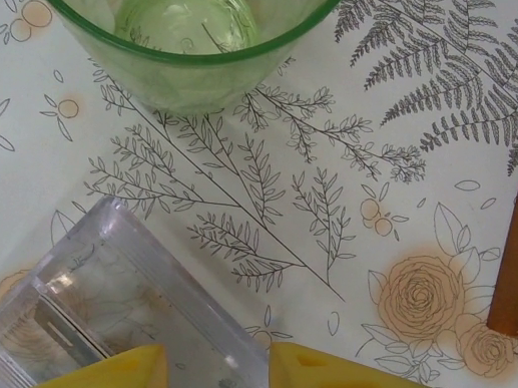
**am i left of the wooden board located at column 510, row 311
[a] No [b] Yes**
[b]

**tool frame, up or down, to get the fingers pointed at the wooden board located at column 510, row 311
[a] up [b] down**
[b]

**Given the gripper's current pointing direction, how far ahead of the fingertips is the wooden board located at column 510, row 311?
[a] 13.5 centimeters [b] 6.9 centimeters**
[b]

